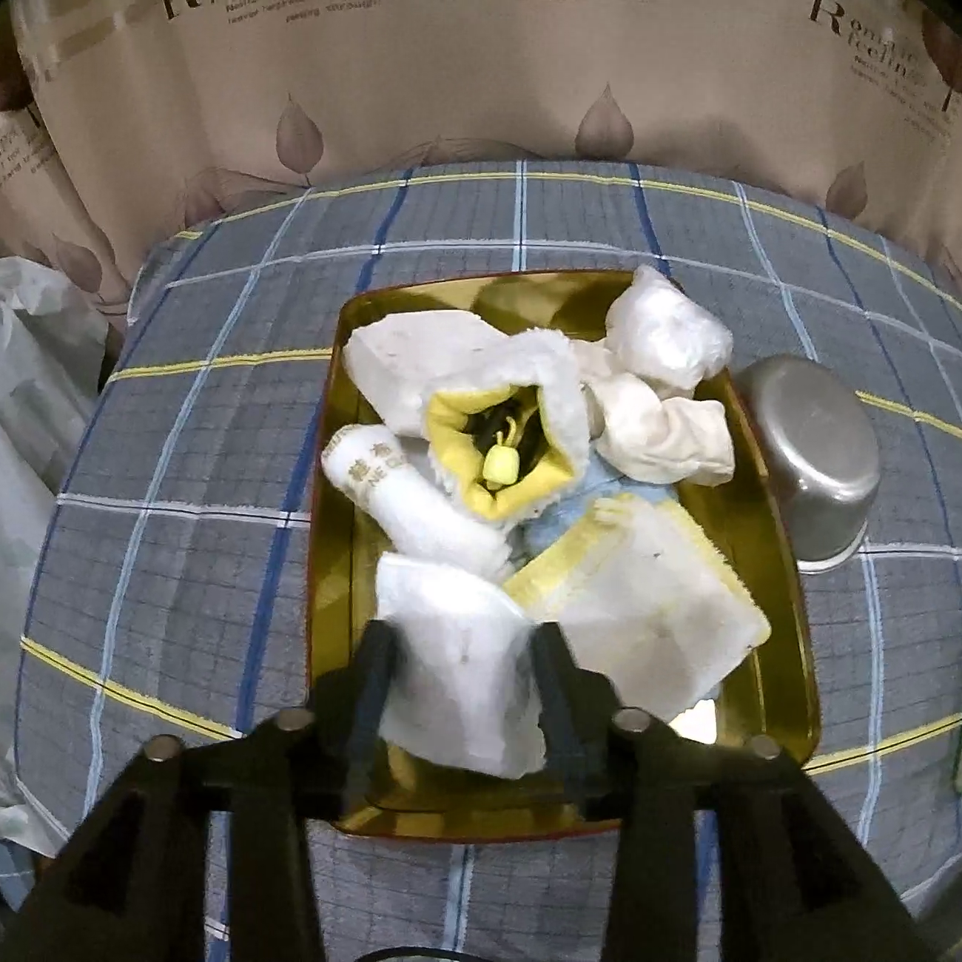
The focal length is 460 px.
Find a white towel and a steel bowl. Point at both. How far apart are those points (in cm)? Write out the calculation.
White towel: pixel (364, 462), depth ≈ 16.0 cm
Steel bowl: pixel (816, 436), depth ≈ 16.2 cm
Gap across the image ≈ 20.0 cm
Depth gap = 16.2 - 16.0 = 0.2 cm
Distance = √(gap across the image² + depth gap²) = √(20.0² + 0.2²) = 20.0 cm
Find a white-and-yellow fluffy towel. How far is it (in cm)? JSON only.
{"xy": [652, 609], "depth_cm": 12.3}
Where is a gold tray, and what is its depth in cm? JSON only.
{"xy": [417, 800], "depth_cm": 15.6}
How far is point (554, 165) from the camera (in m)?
0.315
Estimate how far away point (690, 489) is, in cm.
19.4
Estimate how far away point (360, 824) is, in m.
0.123
